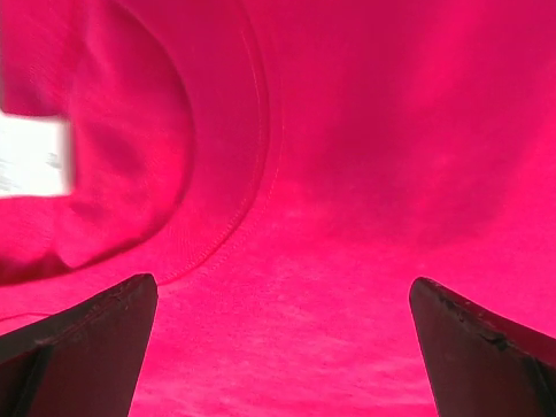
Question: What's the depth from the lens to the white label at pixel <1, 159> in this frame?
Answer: The distance from the camera to the white label at pixel <1, 159> is 0.150 metres.

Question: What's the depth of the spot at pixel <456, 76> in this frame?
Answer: The distance from the camera to the spot at pixel <456, 76> is 0.116 metres.

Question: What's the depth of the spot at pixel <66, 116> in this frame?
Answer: The distance from the camera to the spot at pixel <66, 116> is 0.138 metres.

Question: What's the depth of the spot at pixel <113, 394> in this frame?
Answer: The distance from the camera to the spot at pixel <113, 394> is 0.113 metres.

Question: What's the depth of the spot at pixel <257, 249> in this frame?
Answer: The distance from the camera to the spot at pixel <257, 249> is 0.155 metres.

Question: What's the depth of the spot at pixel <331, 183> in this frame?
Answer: The distance from the camera to the spot at pixel <331, 183> is 0.138 metres.

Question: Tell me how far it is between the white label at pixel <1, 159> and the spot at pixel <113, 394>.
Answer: Measured point to point, the white label at pixel <1, 159> and the spot at pixel <113, 394> are 0.089 metres apart.

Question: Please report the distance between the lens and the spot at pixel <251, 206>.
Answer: The camera sees the spot at pixel <251, 206> at a depth of 0.146 metres.

